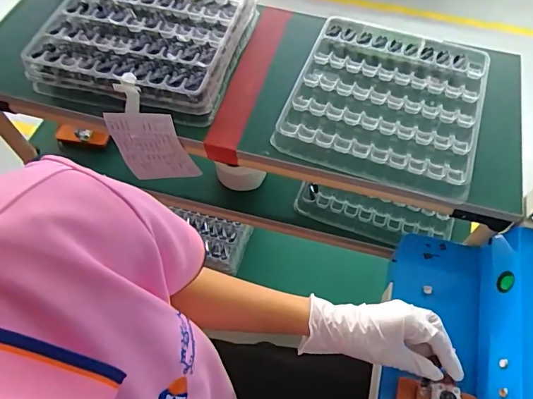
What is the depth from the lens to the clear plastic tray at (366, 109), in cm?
59.4
